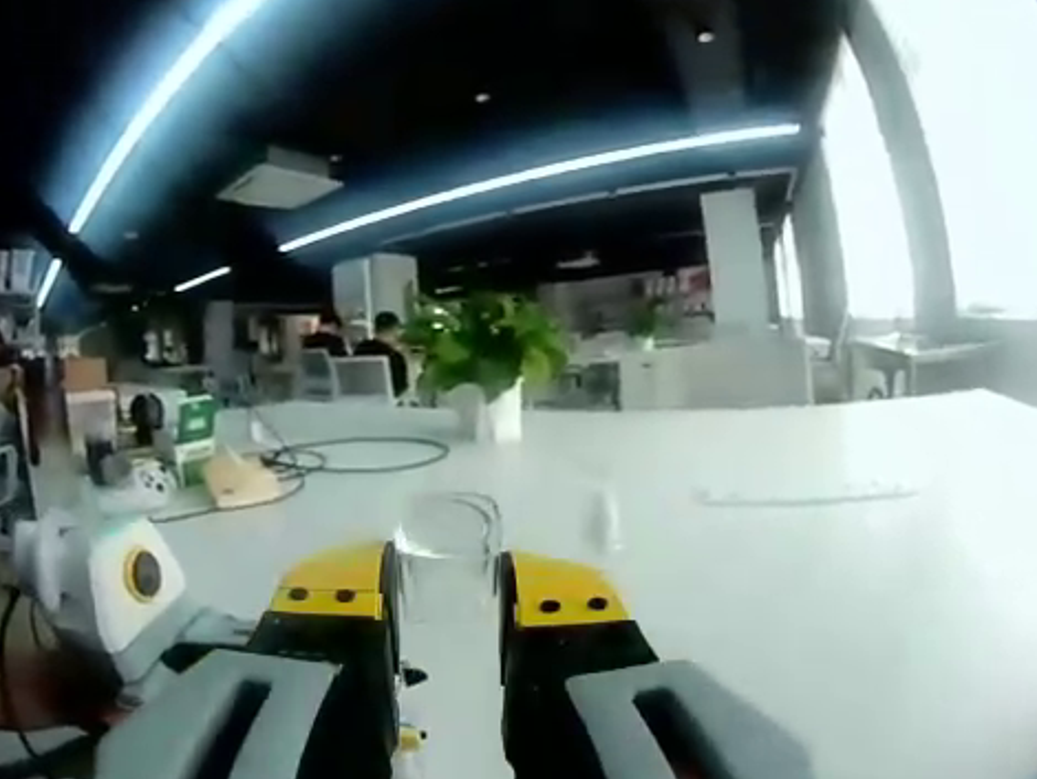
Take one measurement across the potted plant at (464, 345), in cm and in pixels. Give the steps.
Physical size ≈ 26.5 cm
Endpoints: (415, 314), (522, 382)
Apparent size = √((522 − 415)² + (382 − 314)²) = 127 px
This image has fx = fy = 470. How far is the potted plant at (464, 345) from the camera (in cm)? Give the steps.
Depth = focal length × physical size ÷ apparent size = 470 × 26.5 ÷ 127 = 98.1 cm
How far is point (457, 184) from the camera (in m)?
4.230
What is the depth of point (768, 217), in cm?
460.0
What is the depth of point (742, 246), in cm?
448.3
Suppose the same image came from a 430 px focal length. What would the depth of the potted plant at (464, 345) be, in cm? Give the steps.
Depth = focal length × physical size ÷ apparent size = 430 × 26.5 ÷ 127 = 89.7 cm
